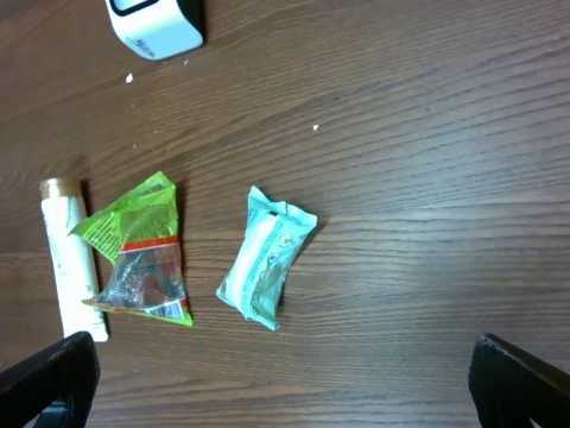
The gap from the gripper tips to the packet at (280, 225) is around 10 inches.
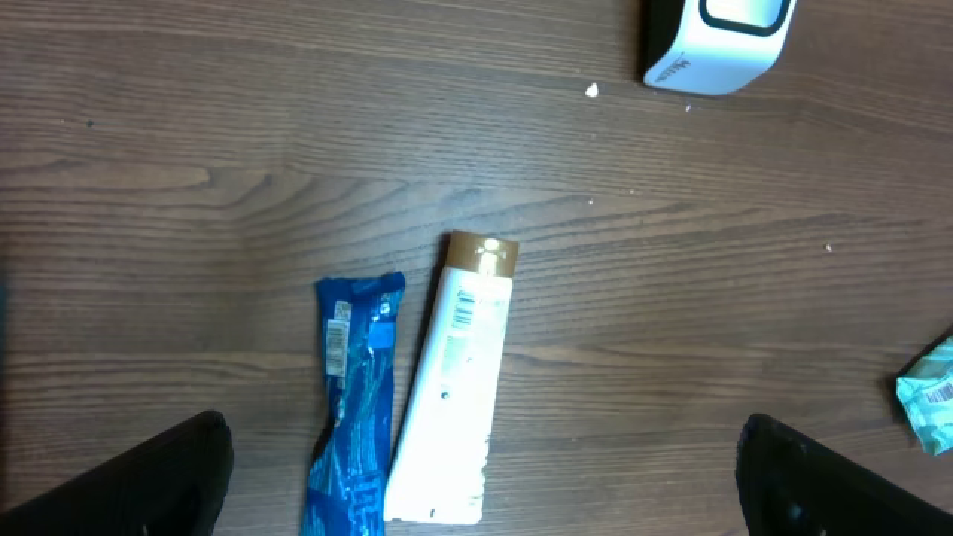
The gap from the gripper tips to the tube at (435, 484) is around 11 inches.
